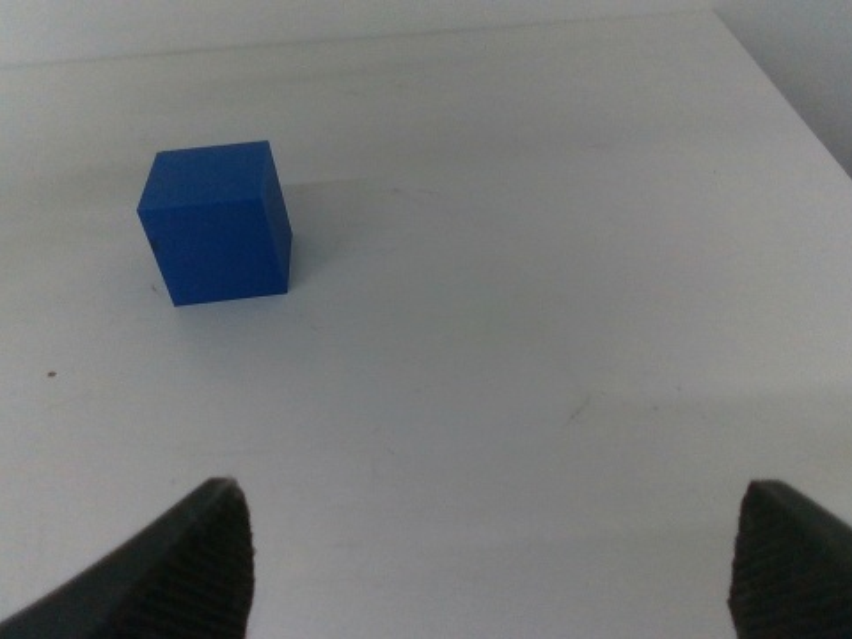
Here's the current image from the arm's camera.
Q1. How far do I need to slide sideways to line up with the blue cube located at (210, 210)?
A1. left 0.110 m

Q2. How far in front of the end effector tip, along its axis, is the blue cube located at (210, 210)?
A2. about 0.233 m

